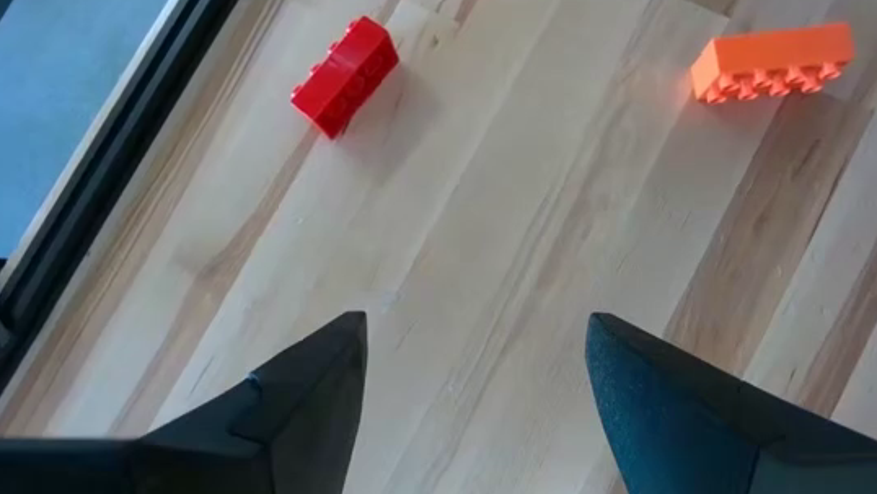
Q: To tow the orange block at [768, 62] over to the red block at [338, 88], which way should the robot drag it, left or right?
A: Left.
Q: If a tracker's offset is estimated x minus true x (rightward positive), and it put the estimate on the red block at [338, 88] when the truth was the orange block at [768, 62], is the offset negative or positive?
A: Negative.
